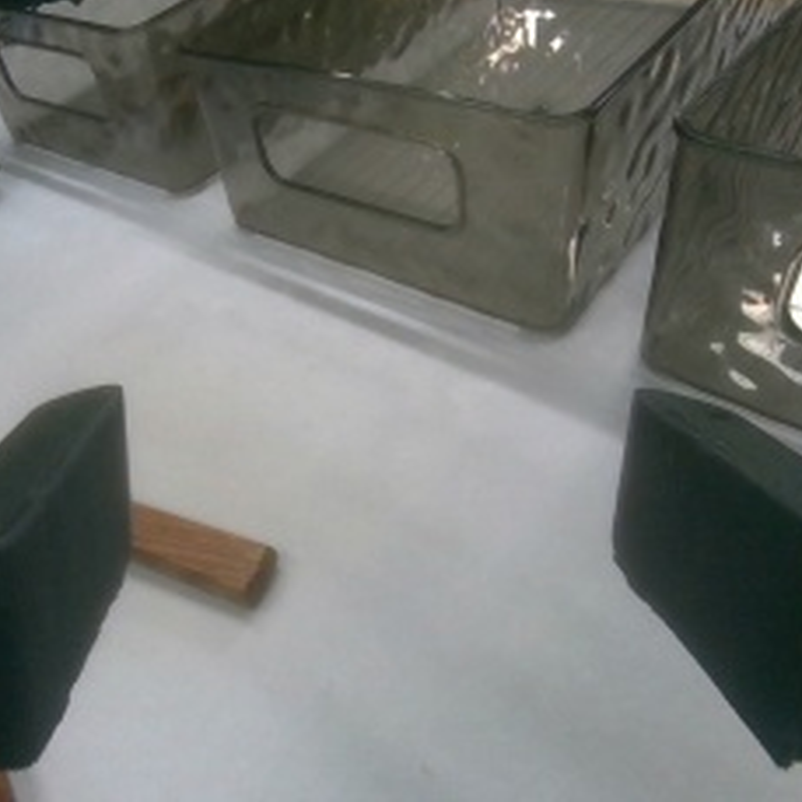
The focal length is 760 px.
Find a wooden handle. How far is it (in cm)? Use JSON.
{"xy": [194, 551], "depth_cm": 20.0}
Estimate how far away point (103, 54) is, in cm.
31.1
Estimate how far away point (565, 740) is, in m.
0.162
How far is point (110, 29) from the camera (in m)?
0.298
